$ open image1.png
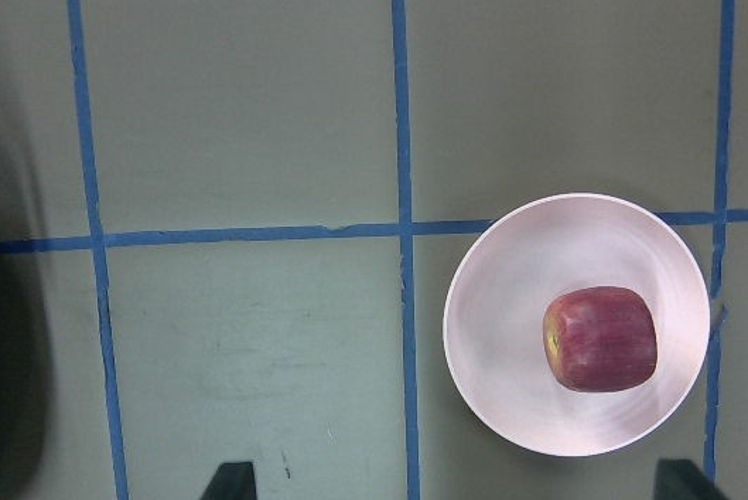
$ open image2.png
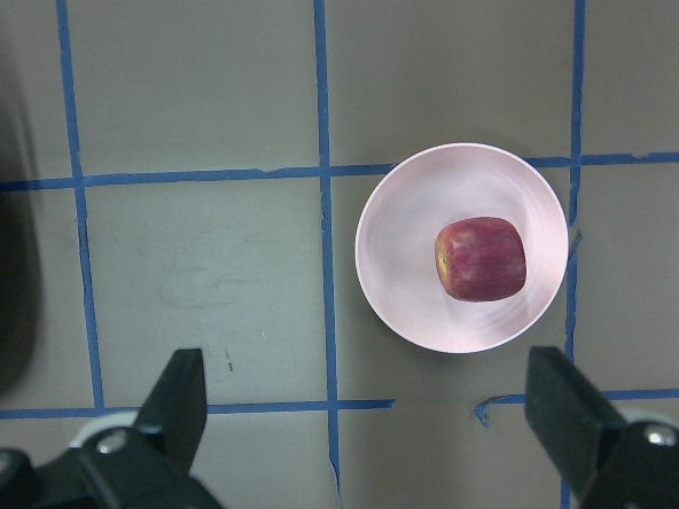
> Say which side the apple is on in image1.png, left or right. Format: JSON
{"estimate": "right"}
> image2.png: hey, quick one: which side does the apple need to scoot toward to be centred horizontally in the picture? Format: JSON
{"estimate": "left"}
